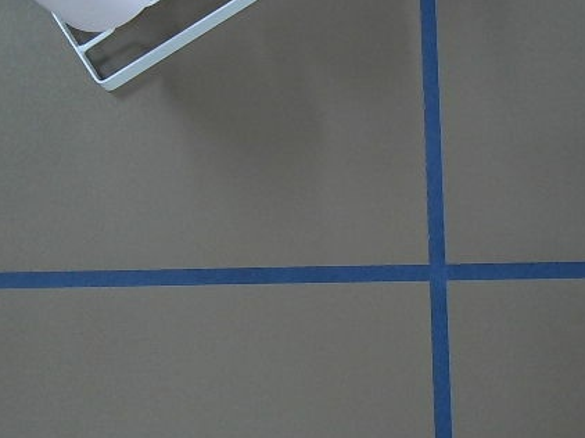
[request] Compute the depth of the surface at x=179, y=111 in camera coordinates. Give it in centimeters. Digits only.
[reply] 41.3
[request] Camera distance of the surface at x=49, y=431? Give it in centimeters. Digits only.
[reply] 39.5
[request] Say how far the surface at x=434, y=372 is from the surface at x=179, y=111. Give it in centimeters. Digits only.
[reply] 22.4
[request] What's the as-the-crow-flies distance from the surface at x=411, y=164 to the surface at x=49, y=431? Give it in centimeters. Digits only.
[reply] 26.9
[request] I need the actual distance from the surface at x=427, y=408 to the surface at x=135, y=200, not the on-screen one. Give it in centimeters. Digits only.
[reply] 21.7
